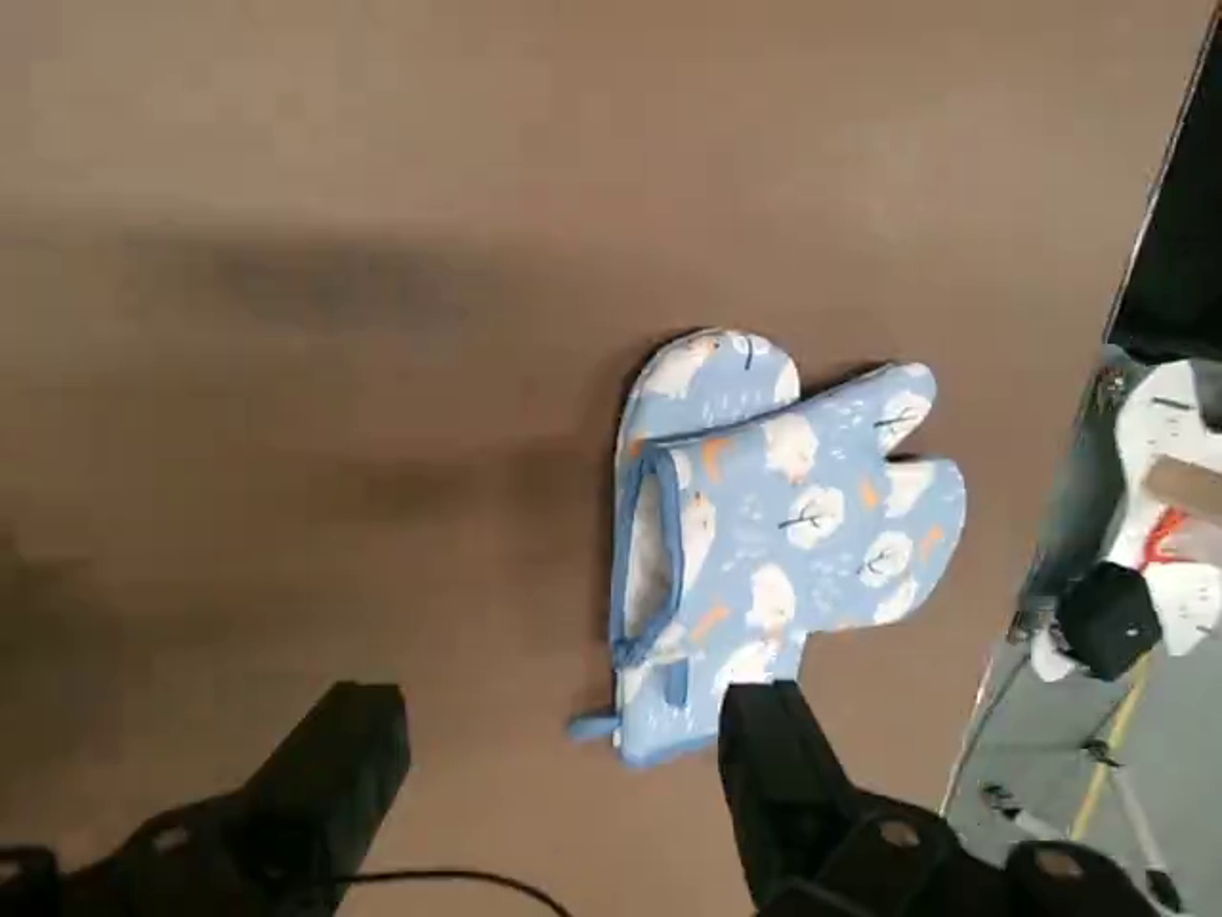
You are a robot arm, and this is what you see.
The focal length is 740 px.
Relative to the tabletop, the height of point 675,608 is 58 millimeters.
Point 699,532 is 50 millimeters above the tabletop.
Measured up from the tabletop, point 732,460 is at 39 millimeters.
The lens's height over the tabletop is 329 millimeters.
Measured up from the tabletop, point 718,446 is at 36 millimeters.
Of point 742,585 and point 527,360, point 742,585 is higher.
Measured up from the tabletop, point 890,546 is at 32 millimeters.
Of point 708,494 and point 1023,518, point 708,494 is higher.
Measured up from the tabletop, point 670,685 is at 23 millimeters.
